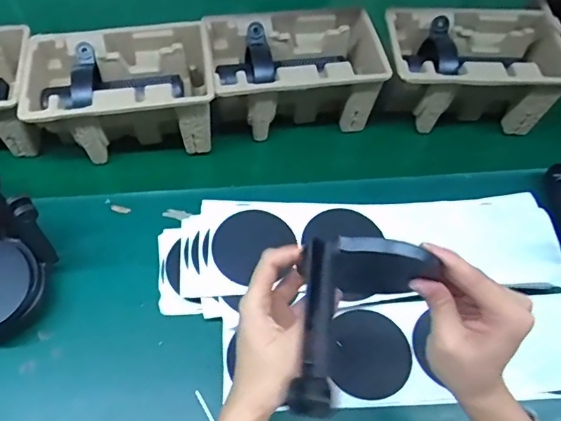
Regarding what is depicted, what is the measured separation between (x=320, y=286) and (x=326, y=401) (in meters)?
0.067

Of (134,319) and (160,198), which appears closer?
(134,319)

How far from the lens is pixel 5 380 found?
478 millimetres

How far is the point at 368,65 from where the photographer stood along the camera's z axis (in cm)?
66.8

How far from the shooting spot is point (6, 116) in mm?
573

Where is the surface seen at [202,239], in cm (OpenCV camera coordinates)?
(-8.9, 3.4, 54.9)

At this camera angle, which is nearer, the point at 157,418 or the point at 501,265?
the point at 157,418

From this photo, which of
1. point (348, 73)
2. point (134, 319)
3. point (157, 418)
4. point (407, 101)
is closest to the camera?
point (157, 418)

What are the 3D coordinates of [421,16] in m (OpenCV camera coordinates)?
(0.194, -0.268, 0.698)

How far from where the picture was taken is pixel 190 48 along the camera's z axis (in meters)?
0.658

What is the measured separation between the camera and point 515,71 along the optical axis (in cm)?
63.7

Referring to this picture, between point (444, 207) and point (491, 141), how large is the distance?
21.4cm

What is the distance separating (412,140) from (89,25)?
0.993 metres

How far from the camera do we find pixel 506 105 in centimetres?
69.7

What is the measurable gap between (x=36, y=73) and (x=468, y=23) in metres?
0.605

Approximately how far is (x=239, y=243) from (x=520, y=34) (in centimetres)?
47.1

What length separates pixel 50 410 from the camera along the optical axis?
18.45 inches

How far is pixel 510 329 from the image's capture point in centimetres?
33.4

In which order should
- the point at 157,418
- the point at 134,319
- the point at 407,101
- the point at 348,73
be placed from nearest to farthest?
the point at 157,418 < the point at 134,319 < the point at 348,73 < the point at 407,101

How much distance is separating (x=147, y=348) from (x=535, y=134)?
622mm

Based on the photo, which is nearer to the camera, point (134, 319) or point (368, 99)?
point (134, 319)

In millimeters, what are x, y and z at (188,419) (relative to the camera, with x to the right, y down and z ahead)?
(-92, 209, 475)

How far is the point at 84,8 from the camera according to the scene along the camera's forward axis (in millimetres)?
1271
